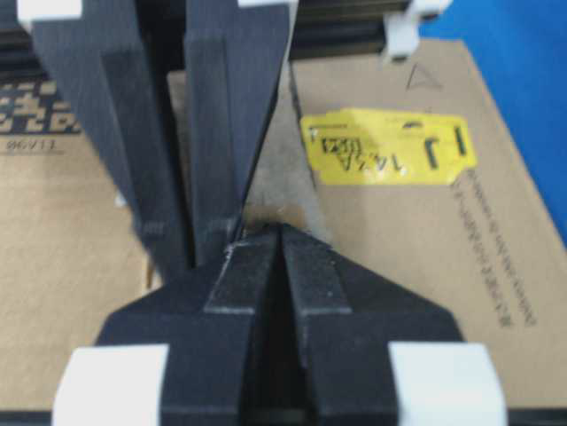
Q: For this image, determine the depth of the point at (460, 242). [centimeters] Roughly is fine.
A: 18
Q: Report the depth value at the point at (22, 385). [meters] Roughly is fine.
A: 0.14
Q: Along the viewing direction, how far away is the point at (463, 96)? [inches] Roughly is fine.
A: 9
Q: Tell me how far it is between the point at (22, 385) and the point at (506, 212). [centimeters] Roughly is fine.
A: 15
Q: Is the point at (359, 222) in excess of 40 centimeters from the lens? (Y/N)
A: N
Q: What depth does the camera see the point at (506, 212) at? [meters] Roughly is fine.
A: 0.19
